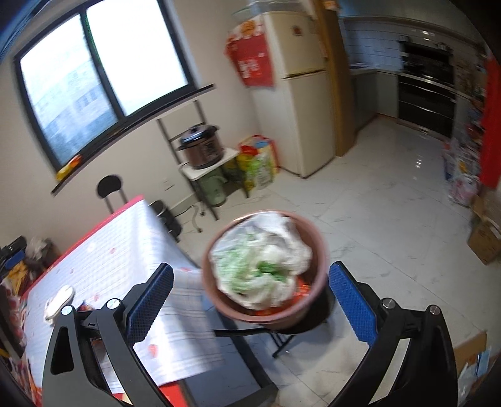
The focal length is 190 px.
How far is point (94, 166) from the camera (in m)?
1.079
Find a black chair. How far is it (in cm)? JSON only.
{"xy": [110, 188], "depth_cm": 97.0}
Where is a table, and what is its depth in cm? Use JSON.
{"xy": [131, 250], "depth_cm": 42.9}
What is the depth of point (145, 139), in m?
1.262
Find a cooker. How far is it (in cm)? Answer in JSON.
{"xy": [200, 150], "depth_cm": 119.4}
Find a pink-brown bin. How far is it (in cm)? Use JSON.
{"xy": [266, 269], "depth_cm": 34.5}
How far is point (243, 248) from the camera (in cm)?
37.6
